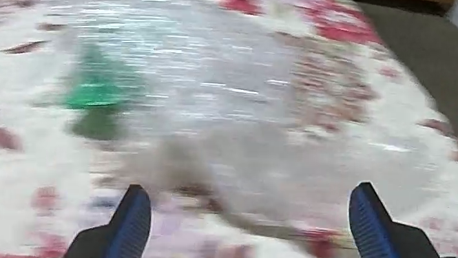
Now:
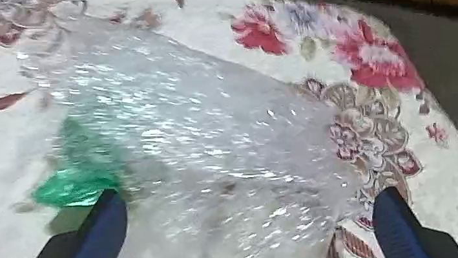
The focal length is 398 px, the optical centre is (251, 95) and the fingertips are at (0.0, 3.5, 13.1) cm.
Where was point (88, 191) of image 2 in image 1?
[106, 101]
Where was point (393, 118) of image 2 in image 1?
[351, 60]
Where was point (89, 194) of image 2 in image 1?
[106, 103]
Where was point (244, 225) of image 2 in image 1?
[233, 125]
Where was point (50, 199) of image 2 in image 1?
[72, 107]
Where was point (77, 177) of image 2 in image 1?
[95, 92]
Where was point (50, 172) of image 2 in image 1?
[71, 90]
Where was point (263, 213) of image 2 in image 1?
[248, 118]
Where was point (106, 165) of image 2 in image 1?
[120, 82]
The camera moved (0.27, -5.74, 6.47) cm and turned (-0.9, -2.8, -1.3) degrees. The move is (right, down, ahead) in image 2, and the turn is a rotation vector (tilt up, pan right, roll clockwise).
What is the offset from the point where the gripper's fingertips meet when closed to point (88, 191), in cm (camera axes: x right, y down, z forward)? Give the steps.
Same point in image 1: (106, 101)
Lens distortion: too large to triangulate
Depth by eye ≈ 18.5 cm
Right of the camera ≈ -8.2 cm
Down from the camera ≈ 4.9 cm
Offset = (right, down, depth) - fingertips = (-8.2, 4.9, 18.5) - (0.0, 3.5, 13.1) = (-8.2, 1.4, 5.4) cm
Between the fingers? no
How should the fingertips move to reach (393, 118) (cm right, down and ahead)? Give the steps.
Same point in image 1: (351, 60)
Lens distortion: small
Without the rotation = (351, 60) rotated by (0.9, 2.8, 1.3) degrees = (373, 56)
Shift in y = 56 - 118 = -62 px
Pixels from centre = 56 - 95 = -39 px
Depth = (focal length × move down - pixels from centre × move ahead) / shift = (398 × (-5.74) - (-39) × 6.47) / (-62) = (-2284.52 - (-252.33)) / (-62) = -2032.19 / (-62) = 32.8 cm
Right of the camera ≈ 12.2 cm
Down from the camera ≈ 2.0 cm
Offset = (right, down, depth) - fingertips = (12.2, 2.0, 32.8) - (0.0, 3.5, 13.1) = (12.2, -1.5, 19.7) cm
Between the fingers? no
